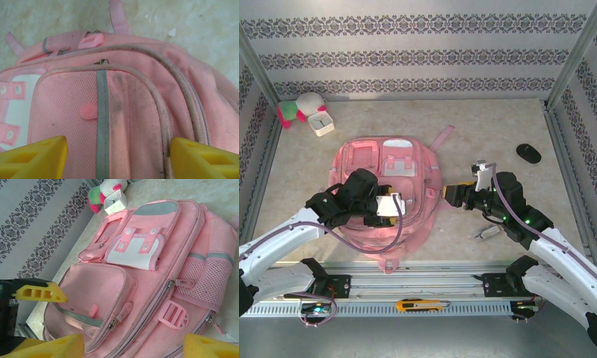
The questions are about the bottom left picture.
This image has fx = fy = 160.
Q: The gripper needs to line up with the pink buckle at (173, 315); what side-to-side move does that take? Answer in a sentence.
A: My estimate is 2.2 inches to the right.
